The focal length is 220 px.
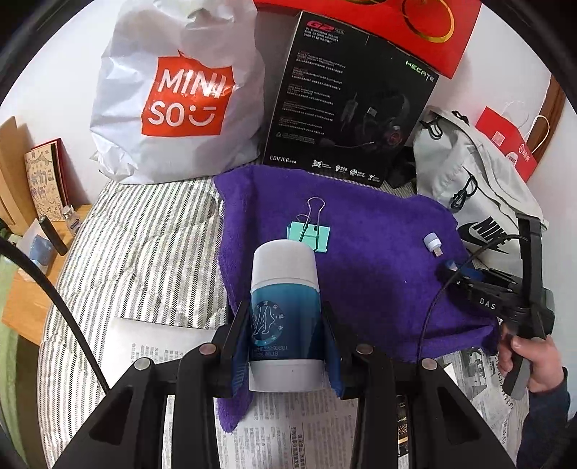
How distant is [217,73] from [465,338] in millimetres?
356

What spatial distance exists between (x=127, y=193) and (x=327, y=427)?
1.101ft

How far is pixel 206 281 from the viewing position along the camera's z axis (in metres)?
0.190

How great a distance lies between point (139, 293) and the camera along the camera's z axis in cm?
16.5

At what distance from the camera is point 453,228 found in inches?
11.18

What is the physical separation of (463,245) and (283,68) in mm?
366

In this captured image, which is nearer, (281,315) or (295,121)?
(281,315)

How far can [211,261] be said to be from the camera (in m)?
0.203

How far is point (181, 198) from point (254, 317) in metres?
0.205

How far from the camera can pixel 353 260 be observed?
0.770 feet

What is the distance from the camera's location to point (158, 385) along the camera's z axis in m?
0.061

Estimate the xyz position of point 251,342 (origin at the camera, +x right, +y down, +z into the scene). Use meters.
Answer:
(-0.015, 0.041, 0.094)

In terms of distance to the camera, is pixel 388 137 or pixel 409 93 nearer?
pixel 409 93

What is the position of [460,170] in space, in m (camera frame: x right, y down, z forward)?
(0.279, -0.127, 0.253)

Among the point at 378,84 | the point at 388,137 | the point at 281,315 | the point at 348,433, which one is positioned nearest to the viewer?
the point at 281,315

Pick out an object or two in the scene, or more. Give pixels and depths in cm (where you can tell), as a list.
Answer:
- wooden side table (32, 286)
- black headset box (353, 101): 23.5 cm
- green binder clip (310, 233): 22.3 cm
- purple towel (379, 260): 24.5 cm
- Miniso bag (173, 97): 15.2 cm
- striped bed (144, 245): 19.4 cm

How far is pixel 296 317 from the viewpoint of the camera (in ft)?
0.303

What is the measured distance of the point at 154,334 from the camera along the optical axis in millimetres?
145
